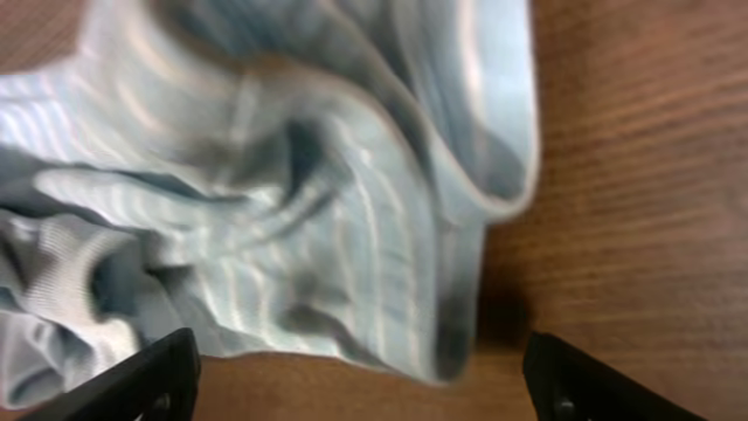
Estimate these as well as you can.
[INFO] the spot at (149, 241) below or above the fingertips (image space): Above.
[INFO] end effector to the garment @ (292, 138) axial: 0.02 m.
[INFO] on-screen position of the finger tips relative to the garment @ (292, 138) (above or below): Below.
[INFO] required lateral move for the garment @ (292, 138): Left.
